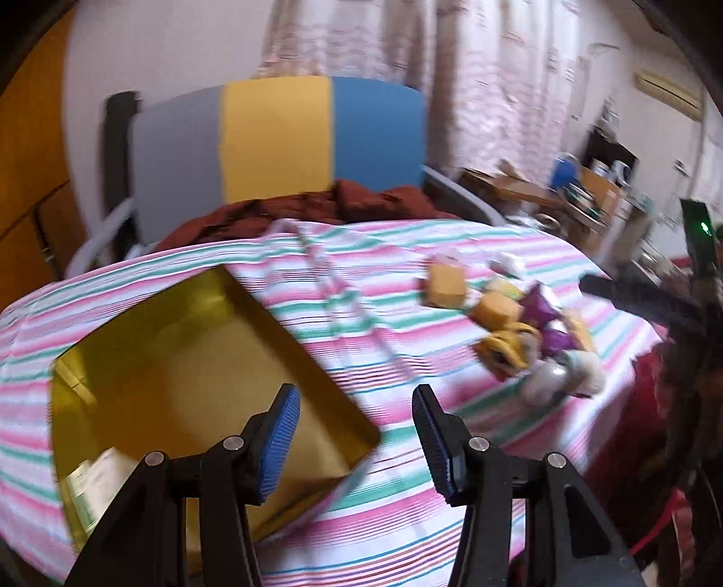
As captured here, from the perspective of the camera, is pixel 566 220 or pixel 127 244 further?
pixel 566 220

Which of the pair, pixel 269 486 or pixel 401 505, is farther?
pixel 401 505

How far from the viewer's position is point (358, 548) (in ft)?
0.504

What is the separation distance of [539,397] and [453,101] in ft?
3.556

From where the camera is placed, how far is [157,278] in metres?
0.363

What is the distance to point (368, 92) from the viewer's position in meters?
0.770

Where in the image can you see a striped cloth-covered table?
(452, 253)

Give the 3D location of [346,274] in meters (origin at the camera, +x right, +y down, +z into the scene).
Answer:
(-0.012, -0.059, 0.397)

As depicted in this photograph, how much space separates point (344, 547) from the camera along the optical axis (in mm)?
154

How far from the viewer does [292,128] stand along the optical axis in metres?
0.764

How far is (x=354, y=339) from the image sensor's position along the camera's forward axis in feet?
0.999

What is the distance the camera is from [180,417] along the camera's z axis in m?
0.217

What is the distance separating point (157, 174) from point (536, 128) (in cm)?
179.8

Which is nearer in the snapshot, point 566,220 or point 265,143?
point 265,143

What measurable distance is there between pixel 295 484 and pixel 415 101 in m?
1.198

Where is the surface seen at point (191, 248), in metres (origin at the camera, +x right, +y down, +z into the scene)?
(-0.294, -0.122, 0.429)

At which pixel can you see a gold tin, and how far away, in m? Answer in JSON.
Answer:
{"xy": [190, 361], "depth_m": 0.264}

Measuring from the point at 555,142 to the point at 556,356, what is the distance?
66.12 inches

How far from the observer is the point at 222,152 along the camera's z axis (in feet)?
2.421
